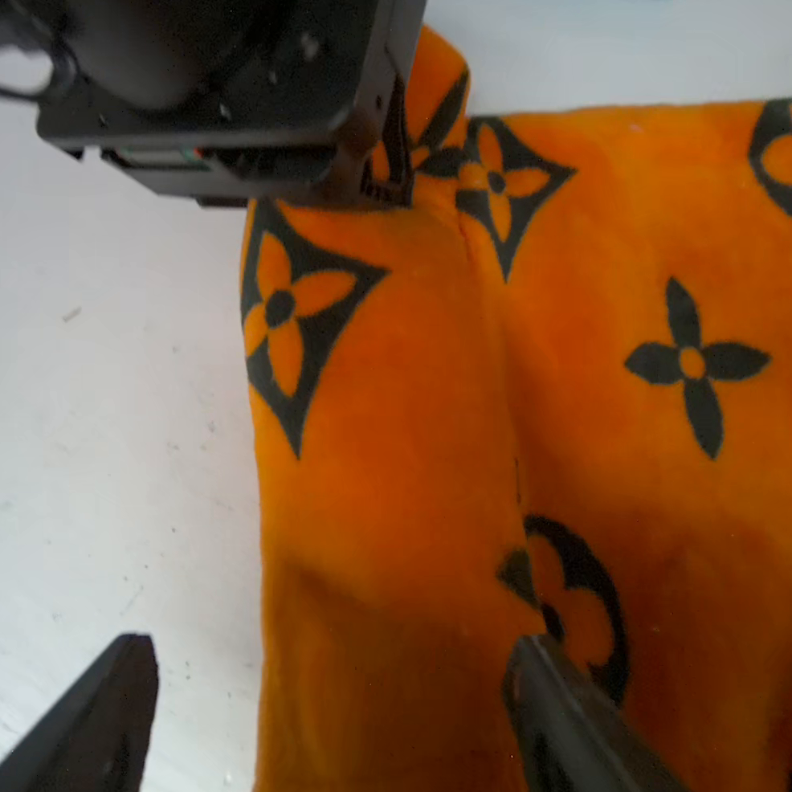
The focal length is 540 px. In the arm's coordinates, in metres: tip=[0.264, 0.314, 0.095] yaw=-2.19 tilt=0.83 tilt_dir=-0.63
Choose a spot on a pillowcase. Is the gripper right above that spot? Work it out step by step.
Pillowcase: at (724, 377)
Going straight down, the gripper lands at: (327, 646)
Gap right in the image ≈ 0.139 m
Gap up in the image ≈ 0.075 m
Image right, in the arm's axes = (cos(yaw), sin(yaw)) = (cos(-2.19), sin(-2.19)) = (-0.580, -0.814)
Image up, in the arm's axes = (-sin(yaw), cos(yaw)) = (0.814, -0.580)
Move = gap right · image right + gap up · image up = 0.139 · (-0.580, -0.814) + 0.075 · (0.814, -0.580) = (-0.020, -0.157) m
Goal = tip + move = (0.264, 0.314) + (-0.020, -0.157) = (0.244, 0.157) m
Length of the move = √((-0.020)² + (-0.157)²) = 0.158 m
Lined up (within 0.02 m)? 0.158 ≥ 0.02, so no
